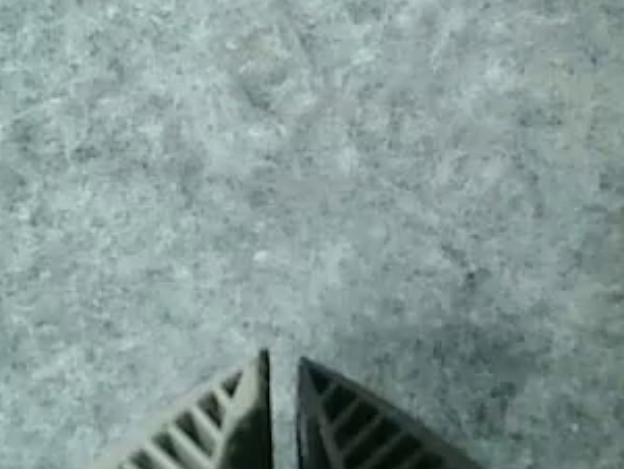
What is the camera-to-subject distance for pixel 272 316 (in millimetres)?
147

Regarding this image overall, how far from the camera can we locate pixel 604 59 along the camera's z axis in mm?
151

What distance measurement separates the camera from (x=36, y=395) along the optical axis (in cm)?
14.9

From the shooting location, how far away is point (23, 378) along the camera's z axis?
0.149m

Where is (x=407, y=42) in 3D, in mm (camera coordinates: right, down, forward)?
(16, -32, 156)

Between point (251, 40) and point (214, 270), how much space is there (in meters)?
0.039

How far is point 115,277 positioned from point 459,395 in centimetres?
5.8

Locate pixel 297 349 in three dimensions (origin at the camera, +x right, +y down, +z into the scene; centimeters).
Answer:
(-0.2, 1.8, 14.5)

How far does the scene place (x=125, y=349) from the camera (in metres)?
0.149

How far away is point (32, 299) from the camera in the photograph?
152 mm

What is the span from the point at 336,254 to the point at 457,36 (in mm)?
42

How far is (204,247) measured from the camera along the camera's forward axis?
0.151 metres

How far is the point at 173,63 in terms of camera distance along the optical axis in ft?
0.523

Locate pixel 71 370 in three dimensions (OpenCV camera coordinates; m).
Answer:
(-0.038, 0.021, 0.149)

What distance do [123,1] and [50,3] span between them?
0.012 m

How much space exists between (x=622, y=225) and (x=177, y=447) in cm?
7.7

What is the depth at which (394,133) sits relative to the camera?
15.2 centimetres

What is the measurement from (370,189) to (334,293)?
0.70 inches
